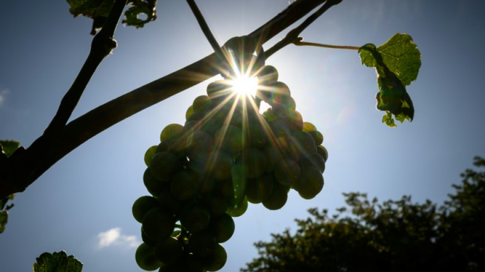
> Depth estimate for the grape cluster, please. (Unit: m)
0.148
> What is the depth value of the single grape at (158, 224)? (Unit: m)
0.147
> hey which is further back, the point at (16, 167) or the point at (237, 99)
point at (237, 99)
